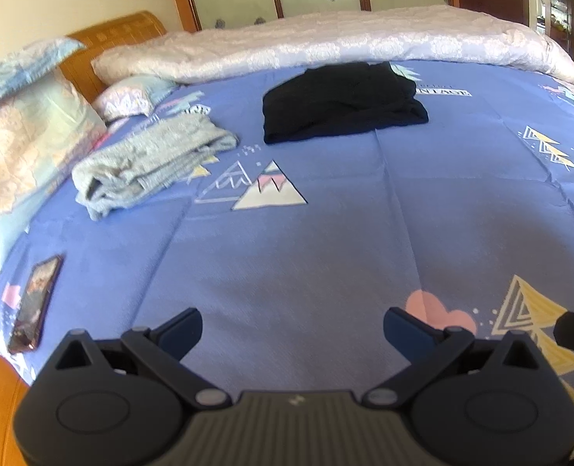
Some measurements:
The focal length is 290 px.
### Between the blue bedspread at (328,240) and the grey pants at (150,163), how far is it, in centimetres?
30.5 cm.

### The grey pants at (150,163) or the blue bedspread at (328,240), farther from camera?
The grey pants.

### Which one is farther, camera-wise: the black pants at (342,103) or the spot at (463,335)?
The black pants at (342,103).

### In this picture, how far from the camera is the spot at (435,427), in centimetres?
4.5 cm.

